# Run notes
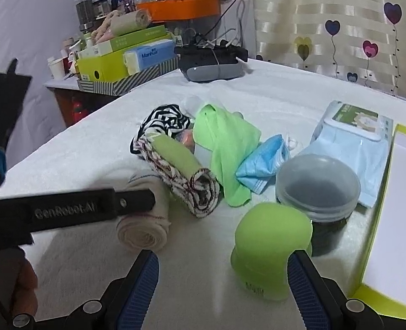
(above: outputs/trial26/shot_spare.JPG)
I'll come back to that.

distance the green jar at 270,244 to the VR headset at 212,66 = 0.47 metres
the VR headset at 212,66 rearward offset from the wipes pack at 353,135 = 0.32 metres
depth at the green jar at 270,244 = 0.15 metres
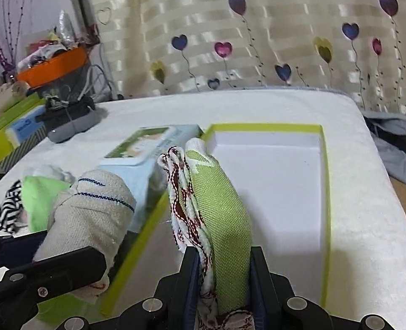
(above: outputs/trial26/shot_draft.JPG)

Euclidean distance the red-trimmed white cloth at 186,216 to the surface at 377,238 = 0.18 metres
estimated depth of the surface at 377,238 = 0.19 metres
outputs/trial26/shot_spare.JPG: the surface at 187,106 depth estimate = 0.34 metres
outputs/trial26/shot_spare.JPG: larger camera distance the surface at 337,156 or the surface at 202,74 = the surface at 202,74
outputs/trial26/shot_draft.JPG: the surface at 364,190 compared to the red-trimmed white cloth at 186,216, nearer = the red-trimmed white cloth at 186,216
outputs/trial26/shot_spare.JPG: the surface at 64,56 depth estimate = 0.99 metres
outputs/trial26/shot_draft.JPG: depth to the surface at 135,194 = 0.24 metres
